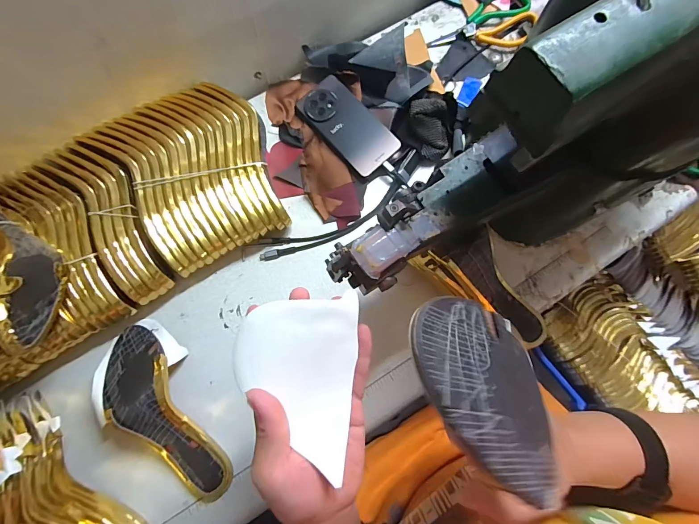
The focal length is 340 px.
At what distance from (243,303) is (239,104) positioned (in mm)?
263

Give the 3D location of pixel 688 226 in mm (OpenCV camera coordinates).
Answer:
(712, -75, 723)

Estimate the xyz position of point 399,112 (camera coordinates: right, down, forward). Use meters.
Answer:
(0.076, -0.225, 0.519)

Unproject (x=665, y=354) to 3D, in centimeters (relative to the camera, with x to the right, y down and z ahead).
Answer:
(68.2, 20.0, 74.5)

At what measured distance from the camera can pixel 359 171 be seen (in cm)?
50.6

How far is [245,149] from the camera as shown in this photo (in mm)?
455

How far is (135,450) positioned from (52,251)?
257 millimetres

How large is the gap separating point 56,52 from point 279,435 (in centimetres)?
46.2

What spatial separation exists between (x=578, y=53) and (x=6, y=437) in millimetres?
553

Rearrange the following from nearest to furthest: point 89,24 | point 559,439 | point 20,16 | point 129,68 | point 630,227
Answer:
point 559,439, point 20,16, point 89,24, point 129,68, point 630,227

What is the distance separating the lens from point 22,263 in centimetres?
35.2

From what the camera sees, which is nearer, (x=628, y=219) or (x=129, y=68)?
(x=129, y=68)

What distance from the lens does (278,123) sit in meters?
0.537

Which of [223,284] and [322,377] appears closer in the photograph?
[322,377]

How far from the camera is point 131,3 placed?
0.383 m

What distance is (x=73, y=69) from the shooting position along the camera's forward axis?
401 millimetres

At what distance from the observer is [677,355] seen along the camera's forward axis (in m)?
0.748

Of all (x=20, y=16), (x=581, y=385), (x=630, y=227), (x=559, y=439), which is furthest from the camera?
(x=581, y=385)

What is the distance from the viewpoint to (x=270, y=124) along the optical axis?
0.537 metres

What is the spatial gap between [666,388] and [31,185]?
1.179 meters

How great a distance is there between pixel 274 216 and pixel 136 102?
10.12 inches

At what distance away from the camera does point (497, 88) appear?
0.748 feet
